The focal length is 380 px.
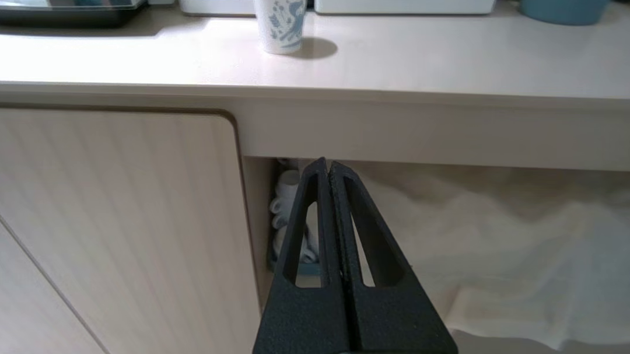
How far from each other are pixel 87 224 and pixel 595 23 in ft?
2.75

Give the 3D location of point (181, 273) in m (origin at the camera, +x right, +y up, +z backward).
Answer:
(-0.239, -0.172, -0.662)

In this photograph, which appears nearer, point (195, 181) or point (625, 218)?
point (195, 181)

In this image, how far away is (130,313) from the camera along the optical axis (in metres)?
0.77

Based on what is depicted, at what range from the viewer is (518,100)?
0.43 meters

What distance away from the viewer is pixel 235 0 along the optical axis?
585 mm

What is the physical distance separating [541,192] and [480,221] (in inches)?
4.99

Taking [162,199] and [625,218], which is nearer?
[162,199]

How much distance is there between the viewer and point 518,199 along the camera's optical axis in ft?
2.36

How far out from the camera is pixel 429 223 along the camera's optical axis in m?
0.73

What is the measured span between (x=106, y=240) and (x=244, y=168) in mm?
288

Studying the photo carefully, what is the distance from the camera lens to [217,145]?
1.548 feet

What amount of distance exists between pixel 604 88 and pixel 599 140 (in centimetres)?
6.2

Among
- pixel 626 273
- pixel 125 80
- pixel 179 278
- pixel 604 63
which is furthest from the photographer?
pixel 626 273

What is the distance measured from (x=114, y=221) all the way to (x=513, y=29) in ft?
2.18

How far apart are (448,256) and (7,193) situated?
0.76 metres

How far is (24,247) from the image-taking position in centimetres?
63.4

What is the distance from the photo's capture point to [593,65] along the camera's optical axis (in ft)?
1.61

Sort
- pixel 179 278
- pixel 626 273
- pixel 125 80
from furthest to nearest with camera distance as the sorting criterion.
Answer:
pixel 626 273, pixel 179 278, pixel 125 80

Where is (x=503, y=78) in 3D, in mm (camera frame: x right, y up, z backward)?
(217, 114, -457)

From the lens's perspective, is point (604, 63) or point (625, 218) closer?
point (604, 63)

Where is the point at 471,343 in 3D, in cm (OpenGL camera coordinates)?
(33.4, -35.6, -82.3)

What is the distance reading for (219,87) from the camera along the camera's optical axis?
430mm
